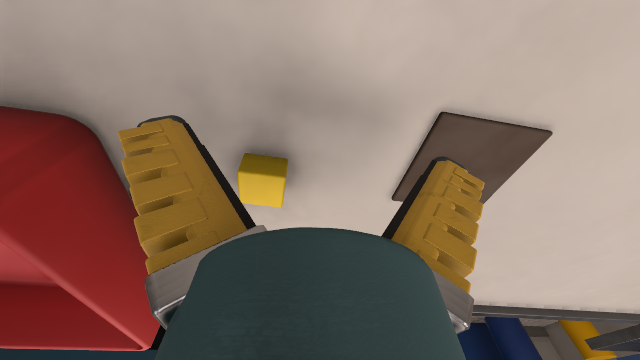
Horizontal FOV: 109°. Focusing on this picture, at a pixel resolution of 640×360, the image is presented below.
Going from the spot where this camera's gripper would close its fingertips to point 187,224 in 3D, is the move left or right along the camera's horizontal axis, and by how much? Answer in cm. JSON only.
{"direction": "left", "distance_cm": 3.2}

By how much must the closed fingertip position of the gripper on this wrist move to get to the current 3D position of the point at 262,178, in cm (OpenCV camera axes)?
(-3.9, 0.8, 5.1)

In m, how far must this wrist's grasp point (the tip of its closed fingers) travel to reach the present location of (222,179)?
0.050

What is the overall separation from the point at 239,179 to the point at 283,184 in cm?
3.2

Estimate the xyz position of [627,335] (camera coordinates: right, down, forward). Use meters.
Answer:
(1.842, 0.932, 1.389)

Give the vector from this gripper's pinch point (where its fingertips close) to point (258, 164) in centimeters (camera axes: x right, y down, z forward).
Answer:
(-4.3, -0.3, 5.6)

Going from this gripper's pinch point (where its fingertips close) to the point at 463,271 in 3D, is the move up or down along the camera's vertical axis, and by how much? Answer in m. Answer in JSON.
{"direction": "down", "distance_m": 0.036}

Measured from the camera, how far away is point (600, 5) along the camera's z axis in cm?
12.2

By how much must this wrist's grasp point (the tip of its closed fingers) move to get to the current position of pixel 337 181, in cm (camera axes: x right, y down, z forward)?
(1.8, 1.0, 8.7)

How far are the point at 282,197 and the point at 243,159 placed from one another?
4.1 cm

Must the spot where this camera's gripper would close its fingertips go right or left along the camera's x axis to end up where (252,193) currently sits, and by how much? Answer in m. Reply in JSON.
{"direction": "left", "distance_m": 0.049}

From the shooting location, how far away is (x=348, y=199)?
0.726ft

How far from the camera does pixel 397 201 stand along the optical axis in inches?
8.83

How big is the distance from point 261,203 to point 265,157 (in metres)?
0.037

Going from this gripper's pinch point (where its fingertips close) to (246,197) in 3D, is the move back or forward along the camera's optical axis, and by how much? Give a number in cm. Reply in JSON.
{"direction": "forward", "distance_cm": 6.4}

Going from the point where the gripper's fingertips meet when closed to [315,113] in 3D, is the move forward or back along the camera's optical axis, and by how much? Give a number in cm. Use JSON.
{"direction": "forward", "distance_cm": 4.3}

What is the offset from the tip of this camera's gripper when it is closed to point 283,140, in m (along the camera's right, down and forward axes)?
(-0.025, -0.021, 0.057)

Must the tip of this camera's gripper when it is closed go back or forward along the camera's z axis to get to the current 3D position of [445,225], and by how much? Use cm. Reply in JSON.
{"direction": "back", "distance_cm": 3.9}

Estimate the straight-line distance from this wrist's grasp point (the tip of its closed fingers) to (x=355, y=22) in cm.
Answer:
8.0

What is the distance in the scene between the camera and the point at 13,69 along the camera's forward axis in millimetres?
138
